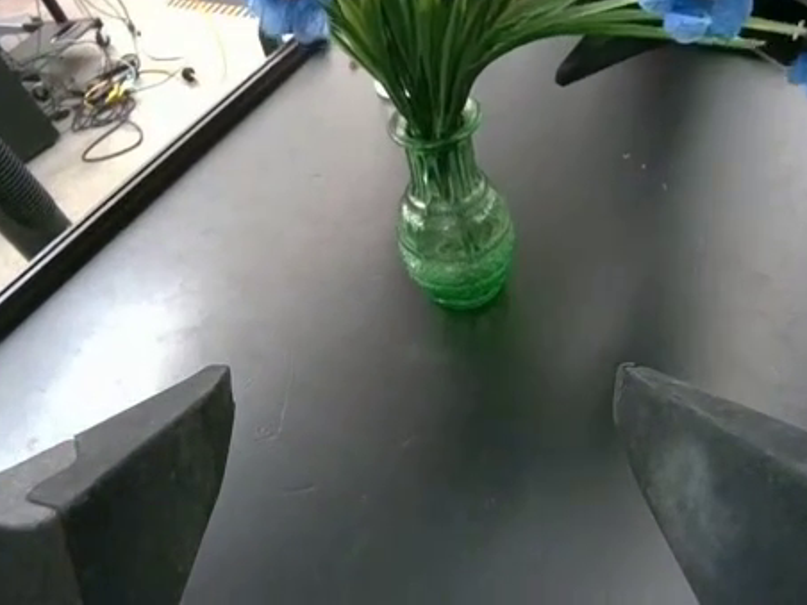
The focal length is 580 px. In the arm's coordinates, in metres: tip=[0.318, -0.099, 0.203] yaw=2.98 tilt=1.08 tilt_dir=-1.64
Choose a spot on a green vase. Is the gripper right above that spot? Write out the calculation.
Green vase: at (456, 232)
Spot straight below the gripper: below the picture
Error right in the picture ≈ 0.012 m
Error up in the picture ≈ 0.182 m
Picture right, in the arm's axes = (cos(yaw), sin(yaw)) = (cos(2.98), sin(2.98)) = (-0.987, 0.161)
Picture up, in the arm's axes = (-sin(yaw), cos(yaw)) = (-0.161, -0.987)
Move = error right × picture right + error up × picture up = 0.012 × (-0.987, 0.161) + 0.182 × (-0.161, -0.987) = (-0.041, -0.178) m
Goal = tip + move = (0.318, -0.099) + (-0.041, -0.178) = (0.277, -0.277) m
Length of the move = √((-0.041)² + (-0.178)²) = 0.183 m
Lined up (within 0.02 m)? 0.183 ≥ 0.02, so no
